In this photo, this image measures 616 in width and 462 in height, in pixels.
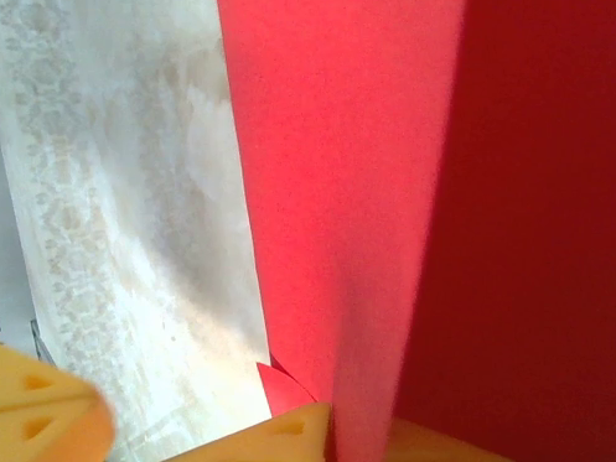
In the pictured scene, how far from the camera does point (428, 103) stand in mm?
75

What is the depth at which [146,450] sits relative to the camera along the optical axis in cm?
27.4

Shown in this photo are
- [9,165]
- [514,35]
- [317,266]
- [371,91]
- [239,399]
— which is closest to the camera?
[514,35]

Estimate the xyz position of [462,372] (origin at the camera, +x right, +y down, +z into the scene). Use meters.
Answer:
(0.026, 0.024, 0.080)

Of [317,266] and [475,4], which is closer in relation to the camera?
[475,4]

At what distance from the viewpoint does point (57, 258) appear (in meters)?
0.380

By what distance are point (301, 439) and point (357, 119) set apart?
0.055 m

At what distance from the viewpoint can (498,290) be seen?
71mm

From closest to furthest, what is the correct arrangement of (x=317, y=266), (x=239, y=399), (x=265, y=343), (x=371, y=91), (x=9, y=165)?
(x=371, y=91), (x=317, y=266), (x=265, y=343), (x=239, y=399), (x=9, y=165)

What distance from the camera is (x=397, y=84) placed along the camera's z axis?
0.260ft

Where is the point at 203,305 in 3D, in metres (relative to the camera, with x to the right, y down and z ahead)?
(-0.035, 0.025, 0.165)

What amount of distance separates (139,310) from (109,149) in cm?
7.4

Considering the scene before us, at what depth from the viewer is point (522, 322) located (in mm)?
69

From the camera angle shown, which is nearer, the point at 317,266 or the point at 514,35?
the point at 514,35

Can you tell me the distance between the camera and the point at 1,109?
0.458 meters

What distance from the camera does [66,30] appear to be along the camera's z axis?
234 millimetres

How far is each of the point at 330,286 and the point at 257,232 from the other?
30mm

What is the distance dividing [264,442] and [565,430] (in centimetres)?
4.4

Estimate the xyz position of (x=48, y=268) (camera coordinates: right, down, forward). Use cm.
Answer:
(-22.0, 3.2, 42.3)

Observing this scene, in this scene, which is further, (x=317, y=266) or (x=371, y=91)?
(x=317, y=266)

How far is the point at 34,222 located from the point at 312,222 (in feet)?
1.358

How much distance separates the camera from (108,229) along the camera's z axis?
0.806 feet

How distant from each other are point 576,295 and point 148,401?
0.774ft
